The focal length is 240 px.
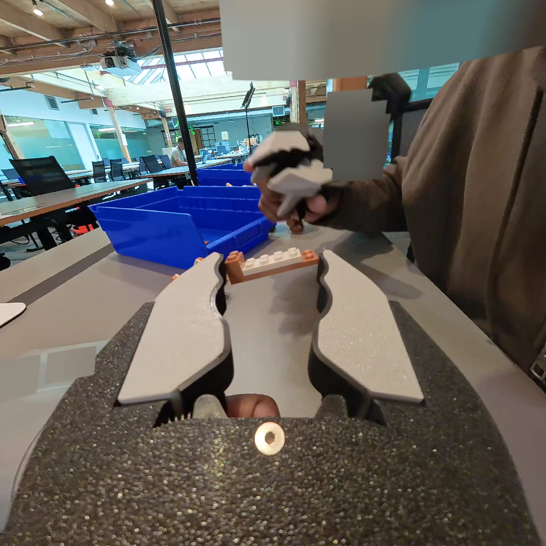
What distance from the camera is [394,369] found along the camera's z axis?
68mm

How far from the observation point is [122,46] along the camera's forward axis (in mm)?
4577

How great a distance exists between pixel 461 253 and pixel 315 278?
172 millimetres

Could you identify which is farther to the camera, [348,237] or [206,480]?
[348,237]

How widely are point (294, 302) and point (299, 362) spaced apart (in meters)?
0.095

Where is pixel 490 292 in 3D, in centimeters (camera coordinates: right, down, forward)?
(20.4, 1.9, 22.9)

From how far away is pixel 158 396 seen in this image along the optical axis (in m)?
0.062

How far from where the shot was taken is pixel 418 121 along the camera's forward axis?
2.563 ft

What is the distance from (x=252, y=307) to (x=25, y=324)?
0.292 metres

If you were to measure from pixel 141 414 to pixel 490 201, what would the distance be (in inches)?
11.97

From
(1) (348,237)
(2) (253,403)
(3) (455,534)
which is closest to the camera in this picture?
(3) (455,534)

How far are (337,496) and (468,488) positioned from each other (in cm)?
2.6

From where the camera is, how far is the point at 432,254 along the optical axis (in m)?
0.323

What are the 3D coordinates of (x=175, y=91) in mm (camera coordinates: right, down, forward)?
(-530, -993, 1333)

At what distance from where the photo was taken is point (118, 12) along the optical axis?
14.506 ft

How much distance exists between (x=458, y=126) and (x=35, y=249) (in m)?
4.624

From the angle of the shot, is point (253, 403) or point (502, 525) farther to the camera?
point (253, 403)

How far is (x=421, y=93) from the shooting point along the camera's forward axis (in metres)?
3.460

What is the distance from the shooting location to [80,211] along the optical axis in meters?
2.266

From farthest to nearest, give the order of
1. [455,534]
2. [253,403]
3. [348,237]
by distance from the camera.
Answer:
[348,237] > [253,403] > [455,534]

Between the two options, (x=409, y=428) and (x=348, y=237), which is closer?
(x=409, y=428)

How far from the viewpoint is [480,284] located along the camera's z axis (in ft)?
0.822

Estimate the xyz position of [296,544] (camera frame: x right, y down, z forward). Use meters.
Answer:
(0.004, 0.042, 0.038)
